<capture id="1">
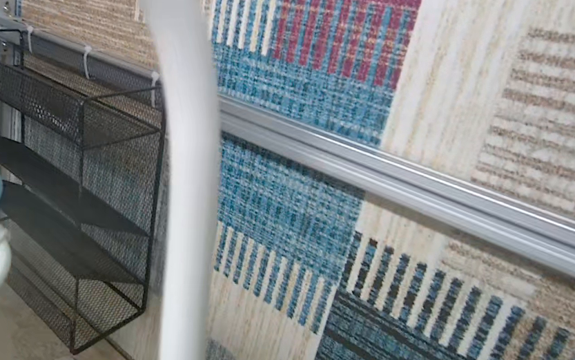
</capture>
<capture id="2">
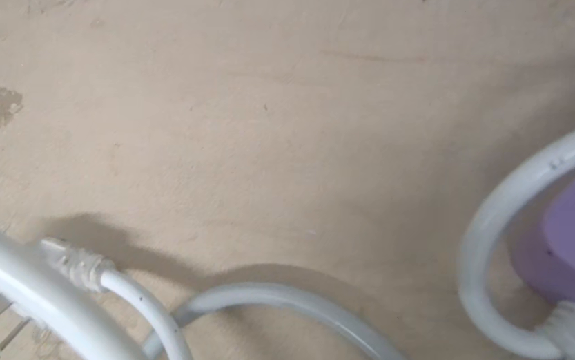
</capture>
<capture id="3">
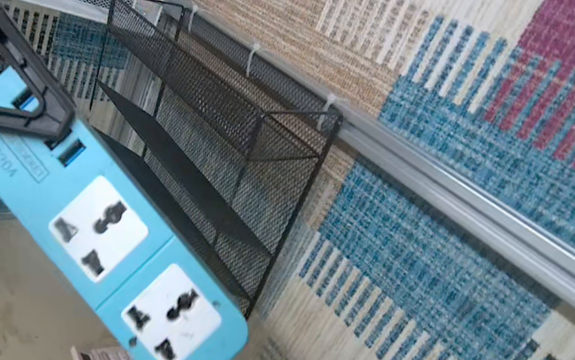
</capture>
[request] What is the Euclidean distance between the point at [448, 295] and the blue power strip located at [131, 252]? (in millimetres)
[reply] 379
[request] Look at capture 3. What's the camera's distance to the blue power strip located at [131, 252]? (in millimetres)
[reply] 197
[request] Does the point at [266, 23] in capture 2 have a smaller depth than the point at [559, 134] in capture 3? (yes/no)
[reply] Yes.
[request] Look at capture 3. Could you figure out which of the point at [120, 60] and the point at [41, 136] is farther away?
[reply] point at [120, 60]
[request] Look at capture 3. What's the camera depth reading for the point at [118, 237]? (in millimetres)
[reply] 196
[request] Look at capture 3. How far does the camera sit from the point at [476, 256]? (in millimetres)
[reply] 483
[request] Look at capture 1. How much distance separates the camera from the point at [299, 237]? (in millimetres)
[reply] 515
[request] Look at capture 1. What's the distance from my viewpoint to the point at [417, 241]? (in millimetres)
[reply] 457
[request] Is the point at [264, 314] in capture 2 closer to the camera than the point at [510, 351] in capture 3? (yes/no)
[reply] Yes.
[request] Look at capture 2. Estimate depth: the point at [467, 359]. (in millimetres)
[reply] 155
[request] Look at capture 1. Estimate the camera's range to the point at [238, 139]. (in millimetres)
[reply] 532
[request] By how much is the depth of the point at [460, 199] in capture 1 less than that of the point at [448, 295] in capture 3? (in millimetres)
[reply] 98
